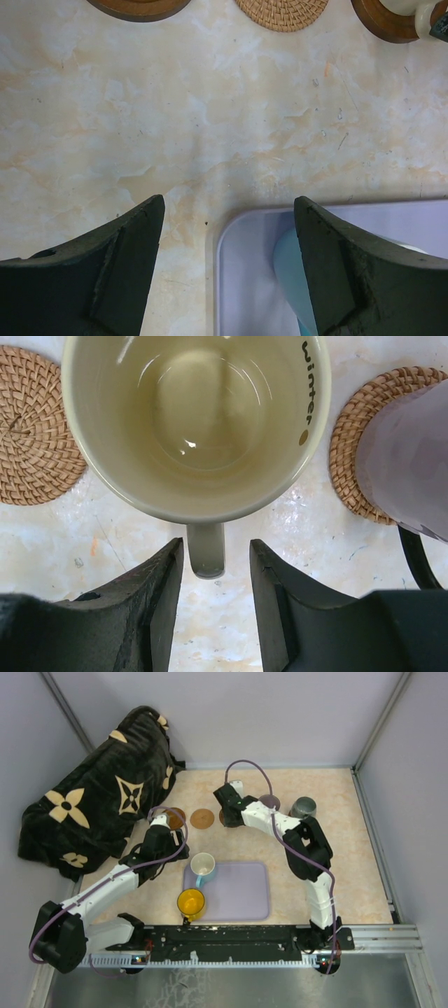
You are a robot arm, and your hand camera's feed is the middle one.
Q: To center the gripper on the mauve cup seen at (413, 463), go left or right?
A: right
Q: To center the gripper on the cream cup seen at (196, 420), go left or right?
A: left
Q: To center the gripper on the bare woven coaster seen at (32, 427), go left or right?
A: left
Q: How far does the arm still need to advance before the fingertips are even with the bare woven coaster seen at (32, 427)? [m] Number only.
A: 0.070
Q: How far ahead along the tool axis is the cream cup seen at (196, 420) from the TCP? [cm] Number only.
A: 6.8
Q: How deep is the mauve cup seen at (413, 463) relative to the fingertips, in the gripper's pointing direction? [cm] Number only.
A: 1.6
